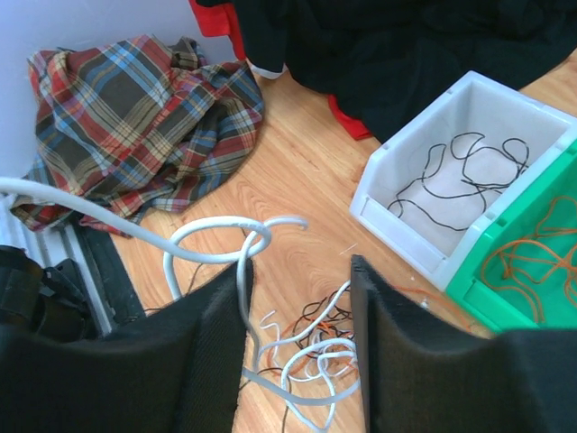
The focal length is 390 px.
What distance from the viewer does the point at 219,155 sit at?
48.1 cm

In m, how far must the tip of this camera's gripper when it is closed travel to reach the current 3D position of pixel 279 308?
0.248

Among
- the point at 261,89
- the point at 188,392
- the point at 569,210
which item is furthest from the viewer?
the point at 261,89

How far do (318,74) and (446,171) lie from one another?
21.4cm

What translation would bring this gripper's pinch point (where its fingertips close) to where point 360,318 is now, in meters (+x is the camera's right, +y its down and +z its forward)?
(0.014, 0.010, -0.042)

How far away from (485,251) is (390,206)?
0.133 meters

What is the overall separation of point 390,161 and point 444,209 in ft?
0.265

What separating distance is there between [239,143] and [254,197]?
0.244 ft

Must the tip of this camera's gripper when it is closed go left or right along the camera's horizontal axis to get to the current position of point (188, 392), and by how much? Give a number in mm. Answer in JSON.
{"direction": "left", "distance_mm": 24}

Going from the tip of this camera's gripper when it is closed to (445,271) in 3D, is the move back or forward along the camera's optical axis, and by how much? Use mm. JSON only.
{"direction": "forward", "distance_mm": 163}

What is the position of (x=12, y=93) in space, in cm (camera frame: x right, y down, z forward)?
(-36.7, -16.5, 54.2)

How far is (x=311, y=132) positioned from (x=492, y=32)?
0.260 metres

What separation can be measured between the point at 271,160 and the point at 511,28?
33.0 cm

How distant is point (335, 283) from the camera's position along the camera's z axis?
38.2 cm

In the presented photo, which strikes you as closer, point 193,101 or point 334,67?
point 193,101

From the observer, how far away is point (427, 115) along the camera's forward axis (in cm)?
35.7

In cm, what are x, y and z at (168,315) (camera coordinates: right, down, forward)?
(-2.7, 2.2, 9.0)

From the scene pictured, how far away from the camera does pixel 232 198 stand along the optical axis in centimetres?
47.9

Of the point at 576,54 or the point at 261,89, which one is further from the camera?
the point at 261,89

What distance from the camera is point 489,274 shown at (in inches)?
12.92

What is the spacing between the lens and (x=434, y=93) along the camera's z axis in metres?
0.444

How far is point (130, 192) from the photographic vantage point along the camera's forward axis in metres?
0.502

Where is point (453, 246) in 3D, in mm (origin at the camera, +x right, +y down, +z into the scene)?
(159, 29, 361)

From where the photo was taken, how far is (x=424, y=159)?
39.6 cm

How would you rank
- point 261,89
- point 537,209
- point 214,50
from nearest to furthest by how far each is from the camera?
1. point 537,209
2. point 261,89
3. point 214,50

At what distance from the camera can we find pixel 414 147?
1.213 feet

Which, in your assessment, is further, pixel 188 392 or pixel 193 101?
pixel 193 101
